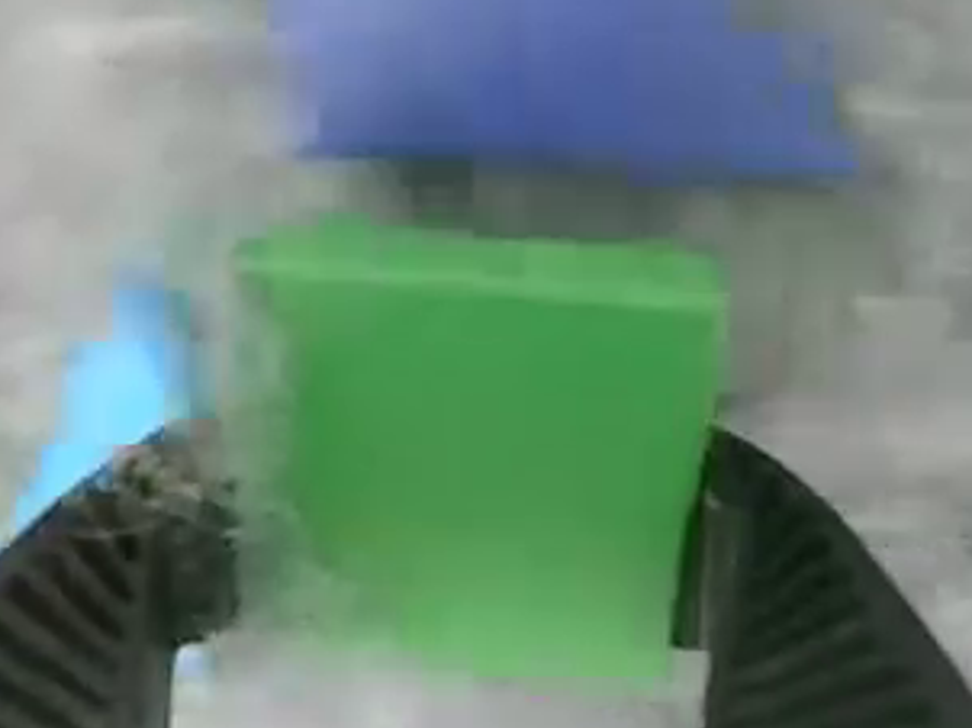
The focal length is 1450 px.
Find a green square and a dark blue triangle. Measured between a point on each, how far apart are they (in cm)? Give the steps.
Green square: at (497, 397), depth ~ 11.2 cm
Dark blue triangle: at (481, 4), depth ~ 12.3 cm
Offset across the image ~ 3.2 cm
Depth offset = 12.3 - 11.2 = 1.1 cm
Total distance = sqrt(offset across the image**2 + depth offset**2) = sqrt(3.2**2 + 1.1**2) = 3.4 cm
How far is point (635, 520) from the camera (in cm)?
11.5
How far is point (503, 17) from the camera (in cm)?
12.3
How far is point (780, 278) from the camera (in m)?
0.138
